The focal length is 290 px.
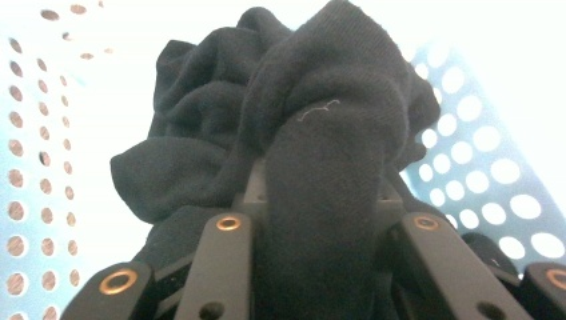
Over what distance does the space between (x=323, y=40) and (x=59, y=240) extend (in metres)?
0.155

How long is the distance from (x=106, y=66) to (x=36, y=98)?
2.12 inches

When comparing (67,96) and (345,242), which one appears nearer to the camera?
(345,242)

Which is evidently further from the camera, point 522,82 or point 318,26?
point 522,82

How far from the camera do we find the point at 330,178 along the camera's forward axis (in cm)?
7.1

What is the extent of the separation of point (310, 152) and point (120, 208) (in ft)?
0.501

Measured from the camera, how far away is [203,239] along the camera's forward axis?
0.066 metres

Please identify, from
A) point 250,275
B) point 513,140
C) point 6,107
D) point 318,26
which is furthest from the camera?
point 6,107

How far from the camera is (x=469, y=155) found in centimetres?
13.3

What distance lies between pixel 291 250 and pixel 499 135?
0.336 ft

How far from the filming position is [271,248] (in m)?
0.074

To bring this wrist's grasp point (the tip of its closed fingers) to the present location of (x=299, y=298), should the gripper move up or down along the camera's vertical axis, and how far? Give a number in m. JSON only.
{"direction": "down", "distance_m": 0.027}

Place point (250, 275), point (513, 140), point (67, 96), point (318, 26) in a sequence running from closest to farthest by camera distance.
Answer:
point (250, 275), point (318, 26), point (513, 140), point (67, 96)

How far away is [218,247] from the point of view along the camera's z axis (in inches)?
2.48

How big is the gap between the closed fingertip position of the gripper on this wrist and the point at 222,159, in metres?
0.036

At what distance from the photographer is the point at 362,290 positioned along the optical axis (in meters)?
0.072

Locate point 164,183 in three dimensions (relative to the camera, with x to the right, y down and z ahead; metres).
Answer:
(-0.047, 0.009, 0.115)

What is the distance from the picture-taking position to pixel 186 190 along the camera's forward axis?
0.111 meters

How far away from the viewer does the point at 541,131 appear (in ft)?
0.684

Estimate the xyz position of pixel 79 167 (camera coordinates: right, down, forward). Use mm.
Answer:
(-123, 5, 173)

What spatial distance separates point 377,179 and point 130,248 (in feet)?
0.519

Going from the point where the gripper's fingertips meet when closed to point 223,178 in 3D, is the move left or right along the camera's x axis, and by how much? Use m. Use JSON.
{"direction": "left", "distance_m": 0.031}

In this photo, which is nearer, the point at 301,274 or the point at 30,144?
the point at 301,274

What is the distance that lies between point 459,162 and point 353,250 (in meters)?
0.099

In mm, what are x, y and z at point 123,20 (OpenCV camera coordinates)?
(-97, -84, 173)

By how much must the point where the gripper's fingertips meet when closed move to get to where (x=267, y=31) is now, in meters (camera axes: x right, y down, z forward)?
(-0.017, -0.064, 0.013)

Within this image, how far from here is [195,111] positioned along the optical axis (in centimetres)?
13.2
